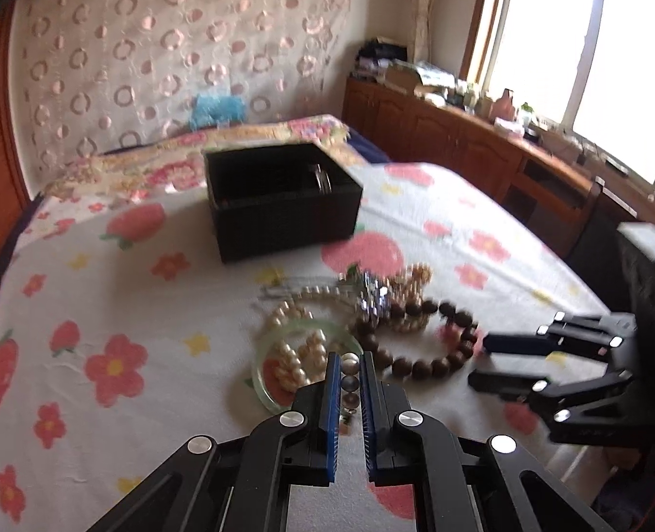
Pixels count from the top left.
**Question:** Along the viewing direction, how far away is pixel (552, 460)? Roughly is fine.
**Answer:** 0.13m

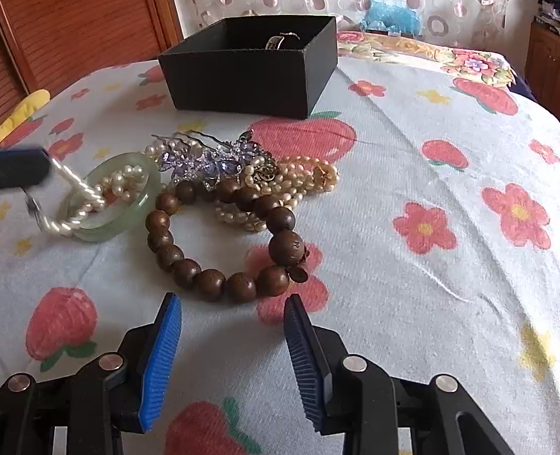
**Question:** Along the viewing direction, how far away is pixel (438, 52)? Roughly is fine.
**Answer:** 1.04m

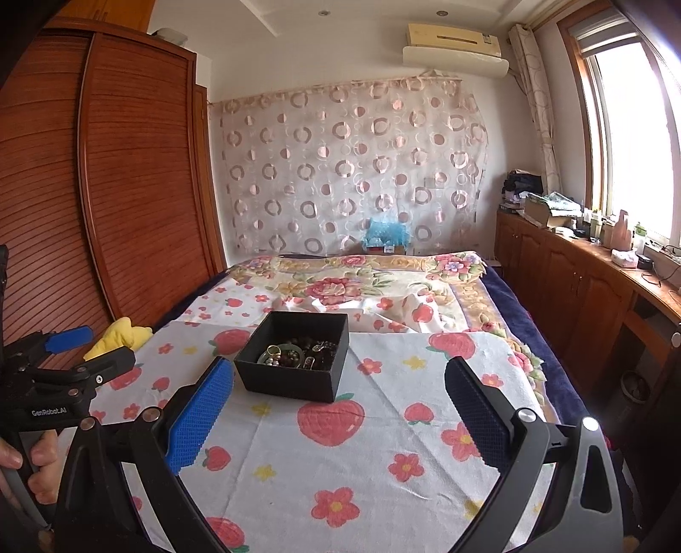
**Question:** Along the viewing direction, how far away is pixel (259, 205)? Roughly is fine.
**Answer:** 2.16m

